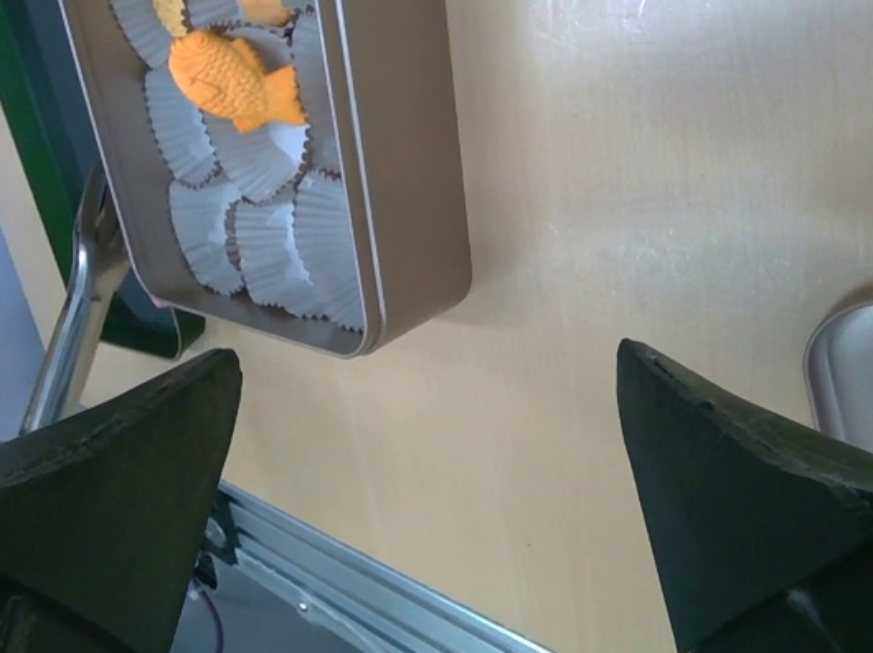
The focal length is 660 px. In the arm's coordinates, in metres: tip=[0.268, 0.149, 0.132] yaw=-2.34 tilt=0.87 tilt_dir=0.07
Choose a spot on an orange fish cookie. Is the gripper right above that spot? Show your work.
Orange fish cookie: at (233, 79)
Spot straight below the gripper: (633, 253)
Error right in the image ≈ -0.170 m
Error up in the image ≈ 0.054 m
Image right, in the arm's axes = (cos(yaw), sin(yaw)) = (cos(-2.34), sin(-2.34)) = (-0.696, -0.718)
Image up, in the arm's axes = (-sin(yaw), cos(yaw)) = (0.718, -0.696)
Move = error right × image right + error up × image up = -0.170 × (-0.696, -0.718) + 0.054 × (0.718, -0.696) = (0.157, 0.084) m
Goal = tip + move = (0.268, 0.149) + (0.157, 0.084) = (0.425, 0.233) m
Length of the move = √(0.157² + 0.084²) = 0.178 m
Lined up (within 0.02 m)? 0.178 ≥ 0.02, so no
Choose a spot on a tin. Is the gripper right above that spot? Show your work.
Tin: at (398, 122)
Spot straight below the gripper: (633, 253)
Error right in the image ≈ -0.072 m
Error up in the image ≈ 0.043 m
Image right, in the arm's axes = (cos(yaw), sin(yaw)) = (cos(-2.34), sin(-2.34)) = (-0.696, -0.718)
Image up, in the arm's axes = (-sin(yaw), cos(yaw)) = (0.718, -0.696)
Move = error right × image right + error up × image up = -0.072 × (-0.696, -0.718) + 0.043 × (0.718, -0.696) = (0.081, 0.022) m
Goal = tip + move = (0.268, 0.149) + (0.081, 0.022) = (0.349, 0.171) m
Length of the move = √(0.081² + 0.022²) = 0.084 m
Lined up (within 0.02 m)? 0.084 ≥ 0.02, so no
